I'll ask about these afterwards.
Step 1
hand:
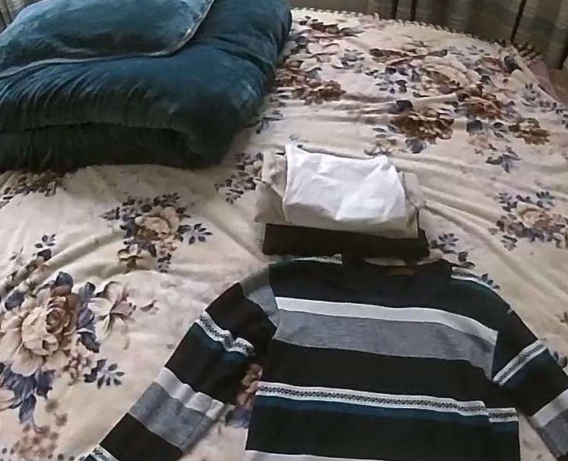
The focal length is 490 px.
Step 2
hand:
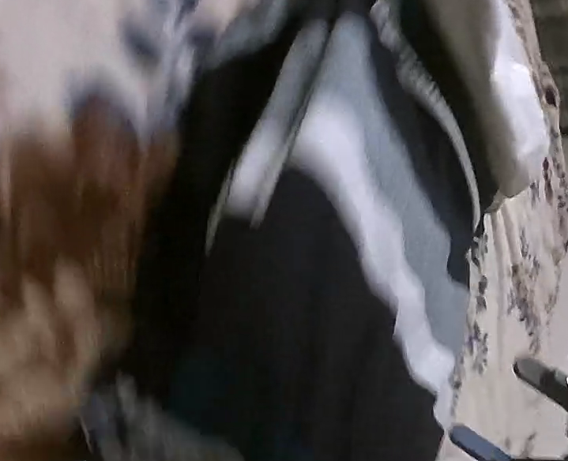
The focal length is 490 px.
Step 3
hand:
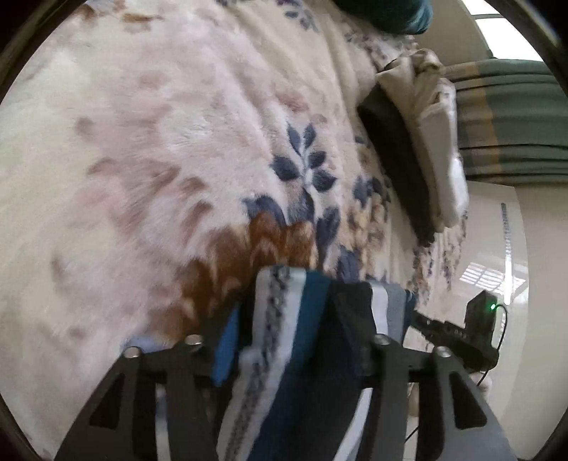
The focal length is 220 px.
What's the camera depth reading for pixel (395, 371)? about 55 millimetres
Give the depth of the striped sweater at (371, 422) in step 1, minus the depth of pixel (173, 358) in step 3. 719 millimetres
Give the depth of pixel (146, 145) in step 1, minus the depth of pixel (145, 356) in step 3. 1140 millimetres
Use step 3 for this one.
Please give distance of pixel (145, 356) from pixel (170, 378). about 17 millimetres
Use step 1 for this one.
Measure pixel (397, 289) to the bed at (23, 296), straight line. about 830 millimetres
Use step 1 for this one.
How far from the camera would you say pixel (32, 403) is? about 800 millimetres
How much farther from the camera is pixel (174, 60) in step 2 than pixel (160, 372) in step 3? 198 millimetres
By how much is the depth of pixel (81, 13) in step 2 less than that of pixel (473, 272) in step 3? 717 millimetres
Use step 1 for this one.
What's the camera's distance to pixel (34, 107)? about 1171 millimetres
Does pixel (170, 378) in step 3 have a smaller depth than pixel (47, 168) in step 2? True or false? true
